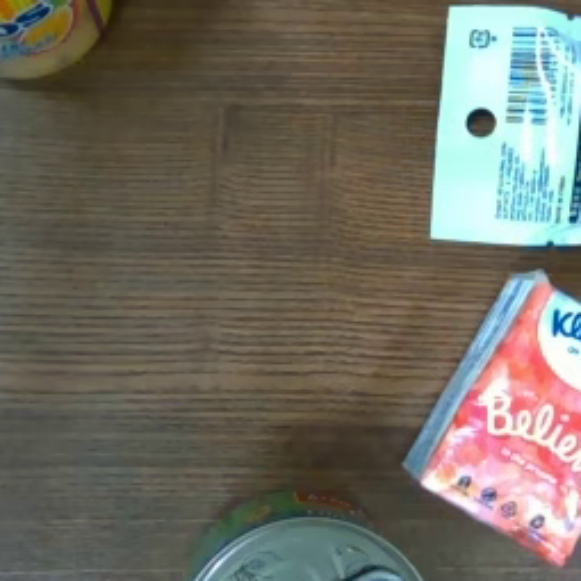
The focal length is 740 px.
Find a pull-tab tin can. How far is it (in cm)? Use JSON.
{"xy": [299, 570], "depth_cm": 20.3}
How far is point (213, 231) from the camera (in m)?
0.242
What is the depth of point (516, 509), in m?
0.213
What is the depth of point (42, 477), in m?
0.229
